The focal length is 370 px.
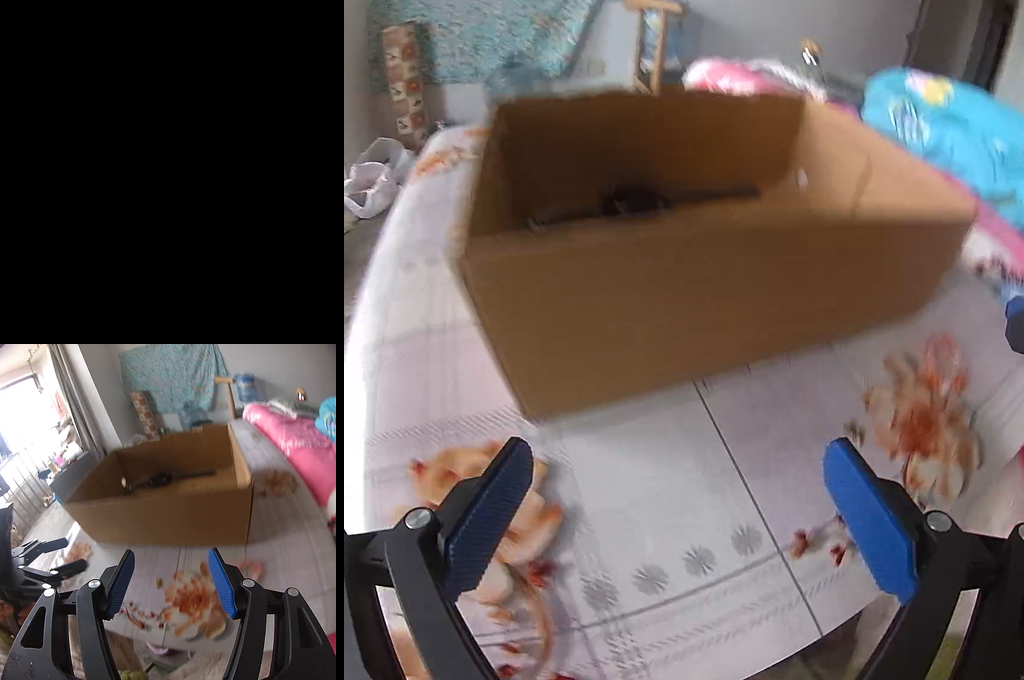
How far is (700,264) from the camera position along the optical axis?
0.134 metres

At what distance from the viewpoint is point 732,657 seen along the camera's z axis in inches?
4.69

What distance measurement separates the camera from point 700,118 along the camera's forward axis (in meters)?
0.292

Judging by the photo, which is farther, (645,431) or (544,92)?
(544,92)

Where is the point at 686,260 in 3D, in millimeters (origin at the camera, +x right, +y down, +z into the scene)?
(1, -28, 130)

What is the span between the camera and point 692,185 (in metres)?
0.346

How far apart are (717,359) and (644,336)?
54mm

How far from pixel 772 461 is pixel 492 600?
159mm

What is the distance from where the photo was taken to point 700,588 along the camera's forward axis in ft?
0.461

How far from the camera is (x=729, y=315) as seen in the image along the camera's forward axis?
167 millimetres

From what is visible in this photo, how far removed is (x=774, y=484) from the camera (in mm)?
178

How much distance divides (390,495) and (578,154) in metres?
0.288

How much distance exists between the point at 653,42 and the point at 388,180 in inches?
55.72

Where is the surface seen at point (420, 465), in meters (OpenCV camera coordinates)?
(-0.141, 0.068, 0.153)

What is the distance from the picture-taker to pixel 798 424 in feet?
0.662

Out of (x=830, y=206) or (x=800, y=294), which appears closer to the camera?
(x=800, y=294)

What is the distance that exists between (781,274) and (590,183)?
226 mm

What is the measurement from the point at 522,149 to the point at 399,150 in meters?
1.609

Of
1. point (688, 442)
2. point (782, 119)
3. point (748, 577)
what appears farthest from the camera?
point (782, 119)

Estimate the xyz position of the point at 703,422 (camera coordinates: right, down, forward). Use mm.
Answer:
(11, 45, 198)

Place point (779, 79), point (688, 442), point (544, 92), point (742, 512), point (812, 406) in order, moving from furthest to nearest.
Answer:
point (544, 92) > point (779, 79) > point (812, 406) > point (688, 442) > point (742, 512)

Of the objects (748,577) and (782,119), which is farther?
(782,119)

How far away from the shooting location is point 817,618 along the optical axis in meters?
0.132
